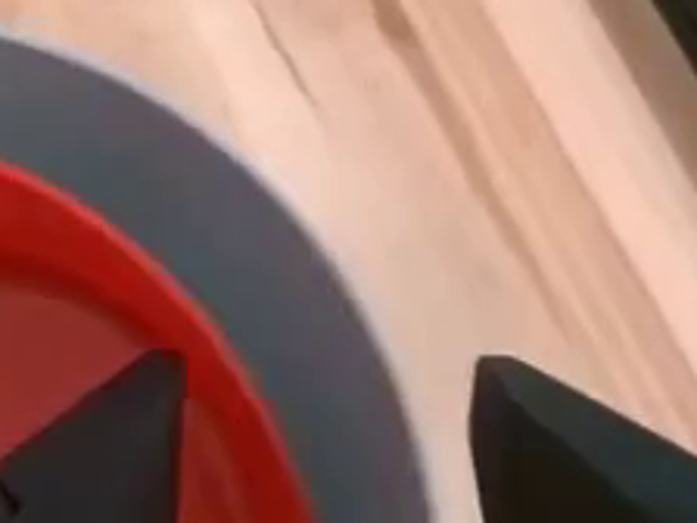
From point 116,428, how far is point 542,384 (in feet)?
0.13

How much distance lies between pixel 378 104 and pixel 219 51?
1.44 inches

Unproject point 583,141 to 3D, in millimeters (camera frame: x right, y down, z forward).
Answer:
(53, -27, 233)

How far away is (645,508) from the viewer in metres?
0.07

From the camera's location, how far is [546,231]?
8.81 inches

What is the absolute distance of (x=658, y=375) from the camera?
0.727 ft

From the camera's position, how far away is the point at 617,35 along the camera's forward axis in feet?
0.80

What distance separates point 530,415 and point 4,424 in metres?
0.10

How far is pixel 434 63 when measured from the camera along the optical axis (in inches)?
8.97

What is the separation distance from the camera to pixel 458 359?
21.0 centimetres

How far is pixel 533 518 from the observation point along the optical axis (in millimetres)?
90

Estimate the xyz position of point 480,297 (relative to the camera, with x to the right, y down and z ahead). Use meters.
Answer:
(0.027, 0.007, 0.215)

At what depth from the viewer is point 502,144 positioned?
22.7 centimetres

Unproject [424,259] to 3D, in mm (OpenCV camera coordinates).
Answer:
(15, 0, 214)

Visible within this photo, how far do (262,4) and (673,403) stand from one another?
0.12 m

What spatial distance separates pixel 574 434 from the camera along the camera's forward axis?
8.6 centimetres

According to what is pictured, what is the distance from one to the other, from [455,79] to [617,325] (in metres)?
0.06
